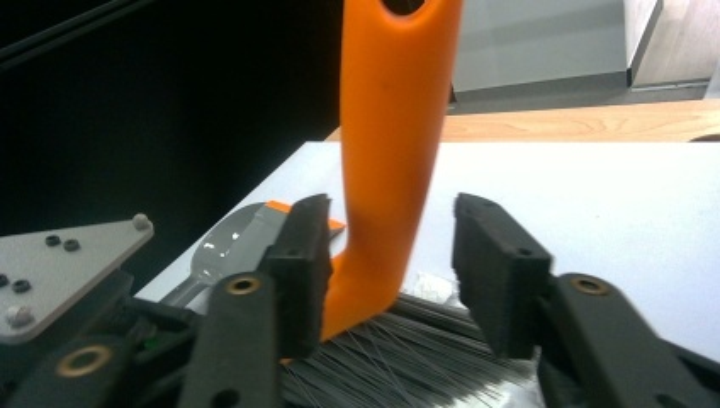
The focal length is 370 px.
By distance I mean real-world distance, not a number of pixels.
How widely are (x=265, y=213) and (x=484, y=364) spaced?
372mm

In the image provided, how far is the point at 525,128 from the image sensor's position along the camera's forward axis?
1.488 ft

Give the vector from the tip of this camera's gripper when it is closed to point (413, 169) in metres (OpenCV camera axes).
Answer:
(0.004, -0.015, -0.022)

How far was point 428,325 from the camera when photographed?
272 millimetres

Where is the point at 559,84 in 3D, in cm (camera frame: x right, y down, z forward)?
(93.9, -55.9, 172.1)

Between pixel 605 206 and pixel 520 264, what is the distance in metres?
0.27

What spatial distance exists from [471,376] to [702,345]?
0.399ft

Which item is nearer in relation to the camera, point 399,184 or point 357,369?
point 399,184

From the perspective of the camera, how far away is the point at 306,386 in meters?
0.27

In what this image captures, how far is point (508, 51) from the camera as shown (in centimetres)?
174.7

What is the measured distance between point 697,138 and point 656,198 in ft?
0.34

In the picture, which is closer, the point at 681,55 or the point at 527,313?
the point at 527,313

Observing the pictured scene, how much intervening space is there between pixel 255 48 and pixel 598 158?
76.5cm

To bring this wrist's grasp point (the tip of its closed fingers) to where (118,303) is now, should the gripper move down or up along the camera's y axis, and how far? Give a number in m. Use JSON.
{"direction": "down", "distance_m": 0.036}

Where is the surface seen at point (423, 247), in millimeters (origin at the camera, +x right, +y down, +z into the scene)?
(60, 41, 343)

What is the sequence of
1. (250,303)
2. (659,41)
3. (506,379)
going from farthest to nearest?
(659,41) > (506,379) > (250,303)

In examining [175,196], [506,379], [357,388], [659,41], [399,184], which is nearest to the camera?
[399,184]

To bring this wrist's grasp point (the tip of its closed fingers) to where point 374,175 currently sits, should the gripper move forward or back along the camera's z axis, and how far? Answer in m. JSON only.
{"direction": "back", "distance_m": 0.021}

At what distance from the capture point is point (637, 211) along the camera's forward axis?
0.27 metres

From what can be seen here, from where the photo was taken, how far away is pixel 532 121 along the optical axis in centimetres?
45.9

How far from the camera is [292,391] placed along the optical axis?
0.28m

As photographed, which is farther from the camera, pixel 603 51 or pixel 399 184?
pixel 603 51

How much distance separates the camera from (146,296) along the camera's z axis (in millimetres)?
491

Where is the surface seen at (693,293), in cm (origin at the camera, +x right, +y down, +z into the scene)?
(19.6, 5.3, 21.5)

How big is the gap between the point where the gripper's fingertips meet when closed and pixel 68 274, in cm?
11.4

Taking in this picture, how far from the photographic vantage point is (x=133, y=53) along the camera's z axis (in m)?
0.69

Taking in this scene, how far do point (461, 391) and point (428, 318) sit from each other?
0.194 feet
